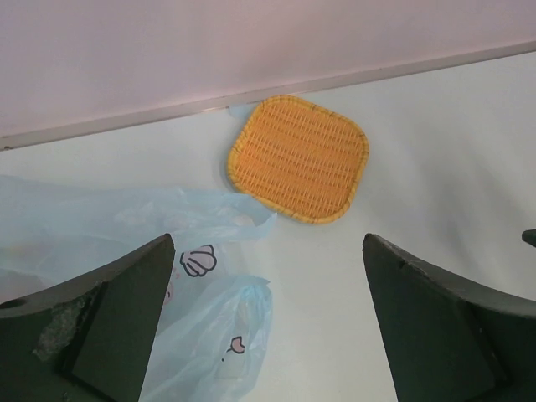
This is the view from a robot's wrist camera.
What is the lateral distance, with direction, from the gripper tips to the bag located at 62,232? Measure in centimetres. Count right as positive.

-28.8

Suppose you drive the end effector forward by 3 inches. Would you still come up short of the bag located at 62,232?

Yep

